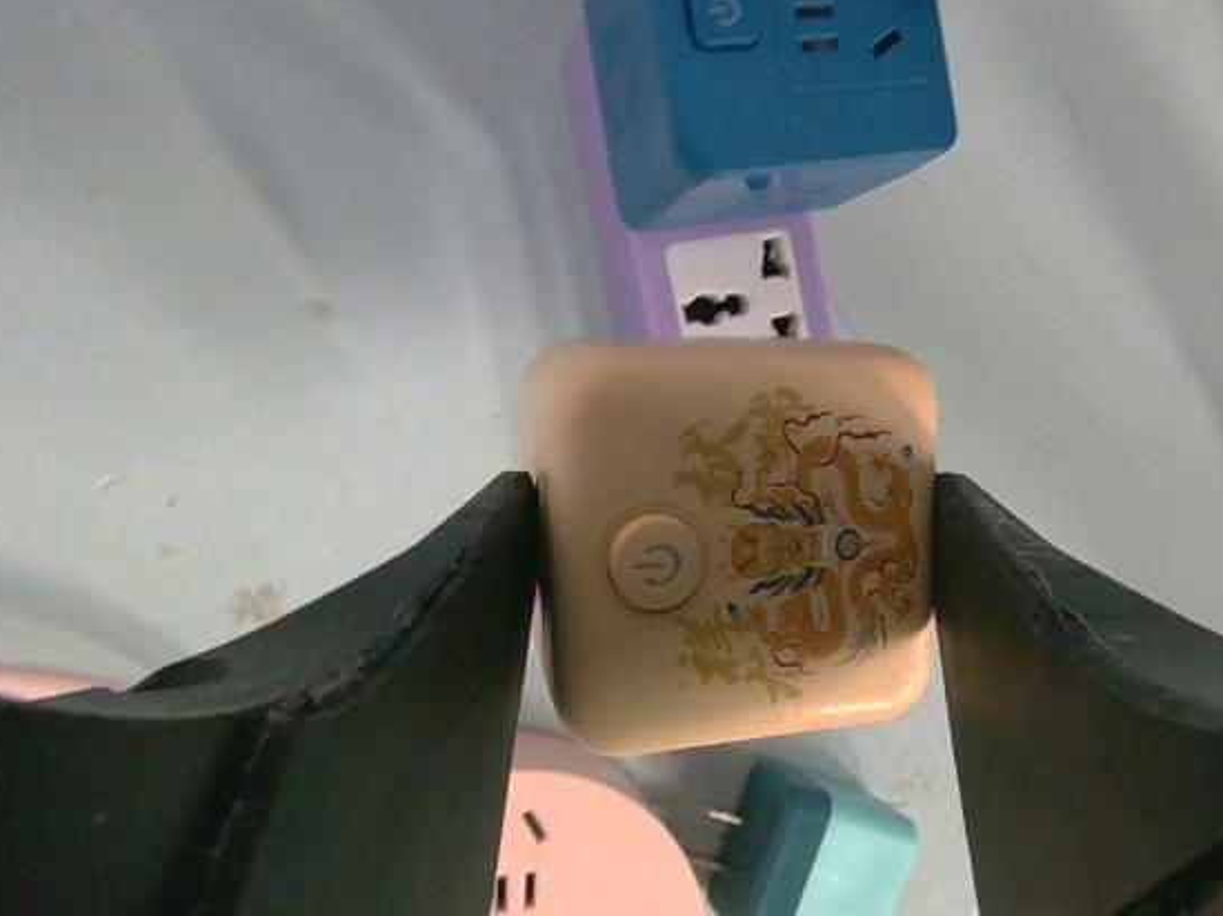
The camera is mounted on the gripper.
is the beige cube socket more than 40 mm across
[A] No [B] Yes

[B]

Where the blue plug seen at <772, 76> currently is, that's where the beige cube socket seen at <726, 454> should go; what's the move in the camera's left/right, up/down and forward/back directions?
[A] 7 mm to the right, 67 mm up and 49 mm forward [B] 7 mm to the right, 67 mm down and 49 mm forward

[A]

